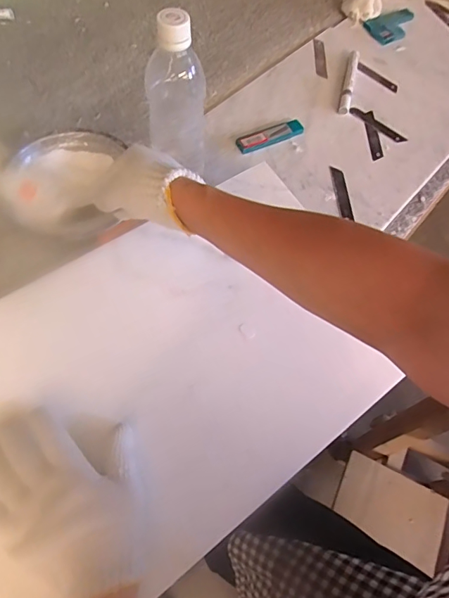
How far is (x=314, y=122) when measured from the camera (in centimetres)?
63.6

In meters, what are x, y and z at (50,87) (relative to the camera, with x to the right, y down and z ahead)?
(-0.261, -0.317, 0.653)

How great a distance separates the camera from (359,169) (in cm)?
59.8

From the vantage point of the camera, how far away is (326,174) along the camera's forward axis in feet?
1.94

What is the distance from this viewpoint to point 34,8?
0.73 metres

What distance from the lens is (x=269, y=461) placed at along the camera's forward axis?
42.6cm

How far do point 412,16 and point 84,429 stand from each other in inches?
33.63

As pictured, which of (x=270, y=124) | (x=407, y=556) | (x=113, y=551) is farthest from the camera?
(x=407, y=556)

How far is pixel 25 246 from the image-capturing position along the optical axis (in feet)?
1.66

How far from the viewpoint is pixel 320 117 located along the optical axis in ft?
2.10

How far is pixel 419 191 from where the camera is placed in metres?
0.59

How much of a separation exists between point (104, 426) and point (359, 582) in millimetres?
285

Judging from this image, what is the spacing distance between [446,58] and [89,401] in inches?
31.03

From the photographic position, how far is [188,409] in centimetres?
43.1

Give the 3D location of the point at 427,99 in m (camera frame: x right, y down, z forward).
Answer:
(0.319, -0.314, 0.684)

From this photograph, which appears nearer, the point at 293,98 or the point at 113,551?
the point at 113,551

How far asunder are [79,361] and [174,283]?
124mm

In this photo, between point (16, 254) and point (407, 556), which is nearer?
point (16, 254)

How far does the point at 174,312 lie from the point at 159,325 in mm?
21

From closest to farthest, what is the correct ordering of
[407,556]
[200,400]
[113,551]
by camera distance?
[113,551] → [200,400] → [407,556]

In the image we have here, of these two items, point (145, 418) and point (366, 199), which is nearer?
point (145, 418)

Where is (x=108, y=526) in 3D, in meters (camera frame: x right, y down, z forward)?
(-0.092, 0.179, 0.343)

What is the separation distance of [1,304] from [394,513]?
2.874ft
